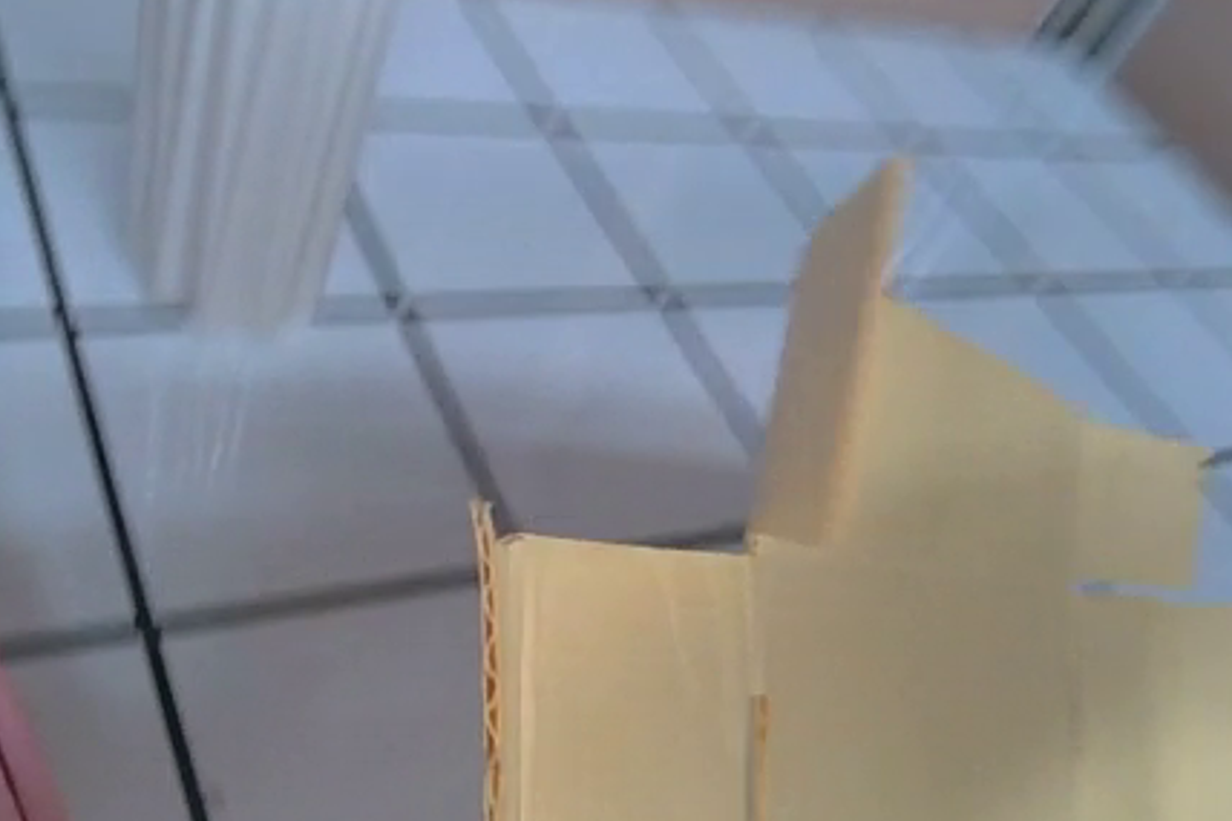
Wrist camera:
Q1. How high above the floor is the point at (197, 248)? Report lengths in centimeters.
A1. 2.7 centimeters

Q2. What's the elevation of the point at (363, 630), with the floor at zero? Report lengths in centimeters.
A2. 0.0 centimeters

